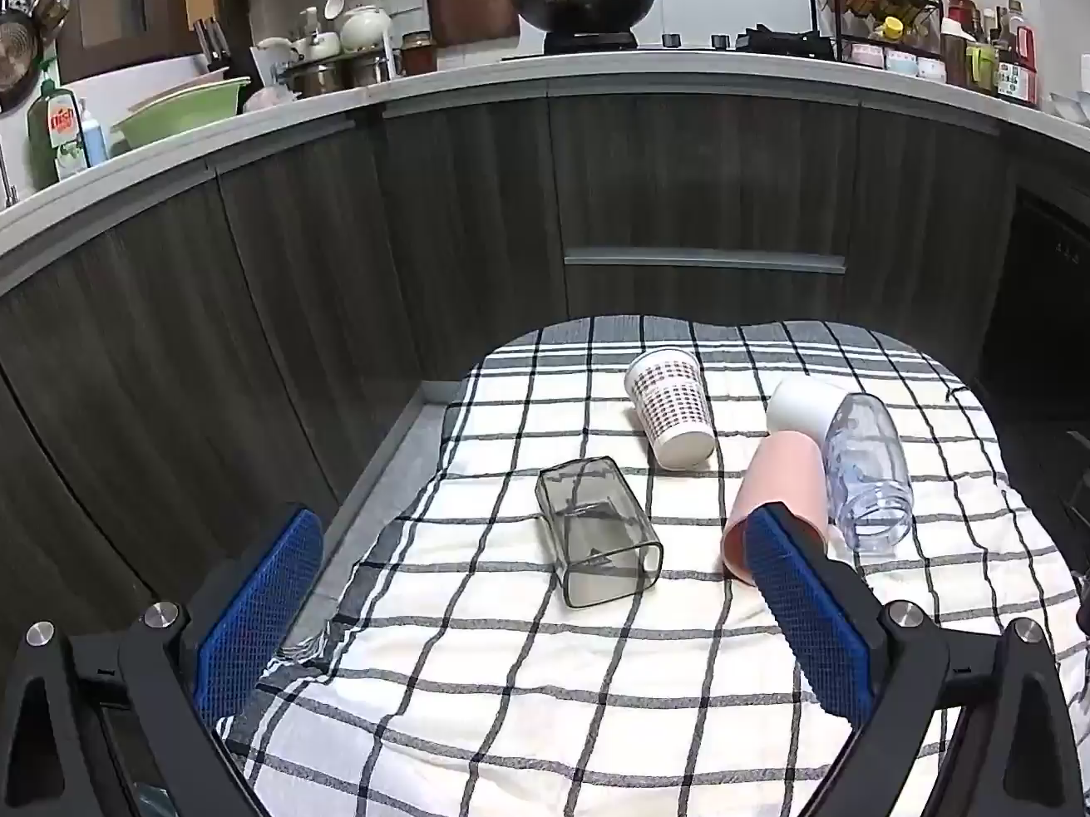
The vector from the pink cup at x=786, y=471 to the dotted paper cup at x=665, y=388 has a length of 136 millimeters.
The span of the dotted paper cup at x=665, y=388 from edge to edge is 59 millimeters.
